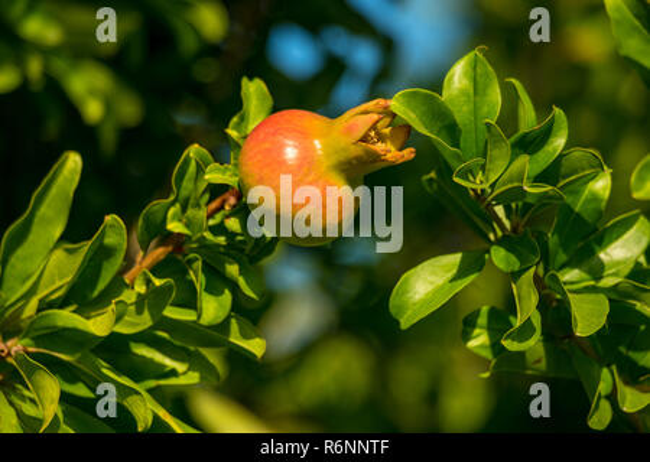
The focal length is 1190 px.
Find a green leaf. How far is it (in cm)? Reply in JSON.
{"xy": [473, 100], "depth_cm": 41.6}
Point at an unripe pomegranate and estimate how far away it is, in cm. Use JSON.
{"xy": [321, 158], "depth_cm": 41.0}
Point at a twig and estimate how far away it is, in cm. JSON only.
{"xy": [178, 237], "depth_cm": 43.3}
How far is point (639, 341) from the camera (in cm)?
42.7
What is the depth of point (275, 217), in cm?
40.9
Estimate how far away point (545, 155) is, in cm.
41.0
